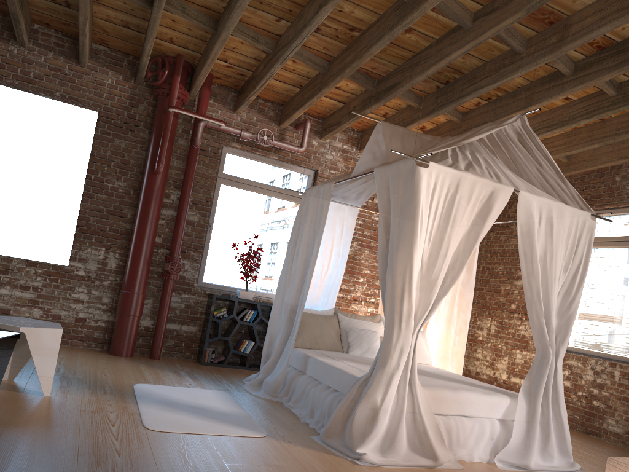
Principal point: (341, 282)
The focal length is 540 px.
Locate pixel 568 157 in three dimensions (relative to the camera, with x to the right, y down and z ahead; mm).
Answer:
(2971, -1650, 7108)

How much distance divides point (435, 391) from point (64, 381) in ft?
9.76

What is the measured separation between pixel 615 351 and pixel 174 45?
19.5ft

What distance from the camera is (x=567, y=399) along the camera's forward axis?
21.5 ft

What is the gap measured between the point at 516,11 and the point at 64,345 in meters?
5.52

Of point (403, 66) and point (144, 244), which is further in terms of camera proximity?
point (144, 244)

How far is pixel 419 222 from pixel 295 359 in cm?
216

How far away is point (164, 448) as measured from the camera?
10.4 ft

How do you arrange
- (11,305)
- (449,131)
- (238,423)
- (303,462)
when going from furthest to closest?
(449,131), (11,305), (238,423), (303,462)

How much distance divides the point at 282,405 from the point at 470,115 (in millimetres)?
3888

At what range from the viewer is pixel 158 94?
613 cm

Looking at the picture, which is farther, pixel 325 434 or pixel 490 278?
pixel 490 278

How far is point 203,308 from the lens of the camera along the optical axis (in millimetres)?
6654

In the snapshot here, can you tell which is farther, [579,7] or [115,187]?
[115,187]

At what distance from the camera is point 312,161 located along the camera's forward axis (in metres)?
7.17

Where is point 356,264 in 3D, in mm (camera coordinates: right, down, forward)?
(208, -254, 7513)

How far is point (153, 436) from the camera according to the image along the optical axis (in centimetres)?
337

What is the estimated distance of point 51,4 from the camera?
5323 millimetres

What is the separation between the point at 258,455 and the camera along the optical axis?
3.34m

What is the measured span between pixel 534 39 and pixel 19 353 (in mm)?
4868

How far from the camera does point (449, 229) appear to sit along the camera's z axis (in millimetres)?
3882

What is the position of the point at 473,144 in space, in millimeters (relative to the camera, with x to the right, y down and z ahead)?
(1114, -1172, 4599)

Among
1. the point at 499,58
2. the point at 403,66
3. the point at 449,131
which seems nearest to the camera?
the point at 499,58
